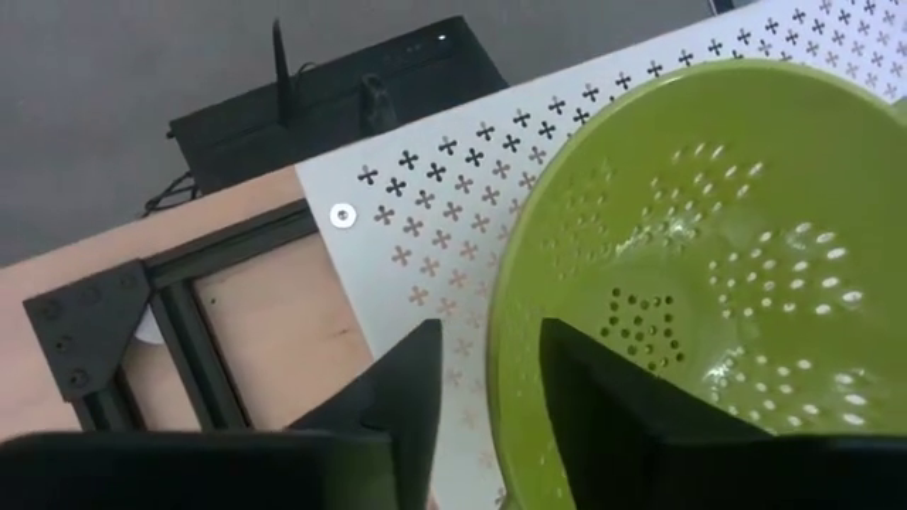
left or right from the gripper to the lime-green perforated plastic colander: Right.
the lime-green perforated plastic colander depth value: 6.2 in.
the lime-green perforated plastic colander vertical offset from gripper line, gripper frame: Up 0.3 in.
